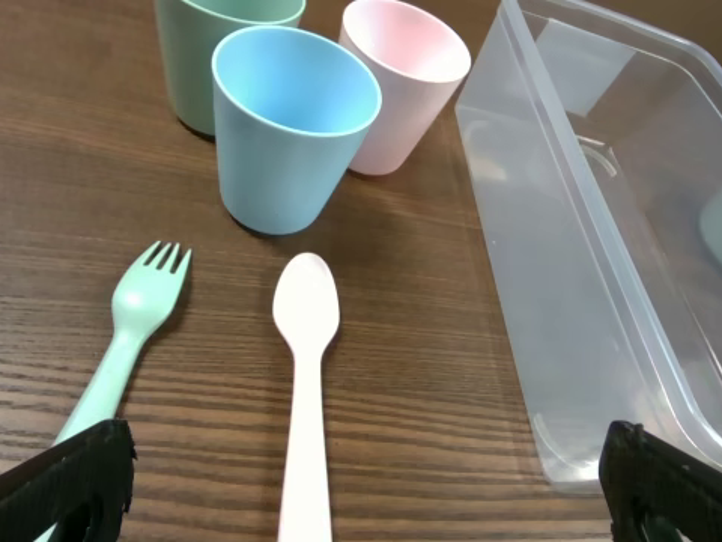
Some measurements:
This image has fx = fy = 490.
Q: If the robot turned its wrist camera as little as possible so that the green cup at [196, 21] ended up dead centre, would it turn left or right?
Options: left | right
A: left
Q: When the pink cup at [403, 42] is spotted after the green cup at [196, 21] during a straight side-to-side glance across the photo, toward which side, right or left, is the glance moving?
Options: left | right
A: right
